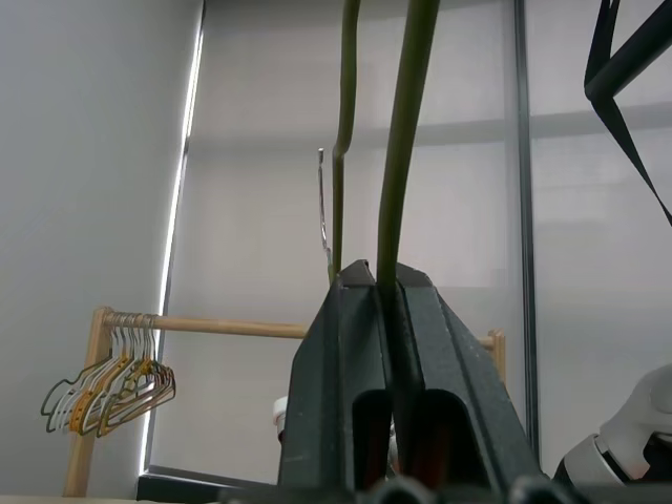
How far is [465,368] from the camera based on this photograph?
6.6 centimetres

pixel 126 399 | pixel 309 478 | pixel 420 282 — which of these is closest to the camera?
pixel 309 478

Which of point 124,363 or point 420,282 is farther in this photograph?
point 124,363

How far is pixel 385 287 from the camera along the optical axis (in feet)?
0.261

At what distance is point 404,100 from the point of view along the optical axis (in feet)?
0.205

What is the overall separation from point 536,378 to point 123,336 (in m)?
0.926

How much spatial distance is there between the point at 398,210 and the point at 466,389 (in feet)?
0.106

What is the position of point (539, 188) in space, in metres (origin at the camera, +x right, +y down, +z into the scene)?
(0.514, -0.164, 1.046)

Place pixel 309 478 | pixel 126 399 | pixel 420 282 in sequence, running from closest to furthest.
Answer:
pixel 309 478
pixel 420 282
pixel 126 399

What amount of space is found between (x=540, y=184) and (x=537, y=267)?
8.34 inches

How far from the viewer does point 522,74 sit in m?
1.085

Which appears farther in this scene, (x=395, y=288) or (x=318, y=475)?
(x=395, y=288)

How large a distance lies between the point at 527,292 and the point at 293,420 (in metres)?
1.071

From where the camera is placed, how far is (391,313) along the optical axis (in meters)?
0.077

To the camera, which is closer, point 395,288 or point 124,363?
point 395,288

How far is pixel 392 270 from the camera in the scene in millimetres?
79

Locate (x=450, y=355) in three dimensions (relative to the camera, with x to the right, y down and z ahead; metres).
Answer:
(0.019, 0.017, 0.067)

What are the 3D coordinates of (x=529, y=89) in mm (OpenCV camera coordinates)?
(507, -429, 1080)

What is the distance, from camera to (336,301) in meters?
0.075

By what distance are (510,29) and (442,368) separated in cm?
130.0

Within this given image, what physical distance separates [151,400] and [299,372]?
894 mm

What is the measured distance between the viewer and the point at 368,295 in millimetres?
76

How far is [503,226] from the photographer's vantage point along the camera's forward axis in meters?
1.056
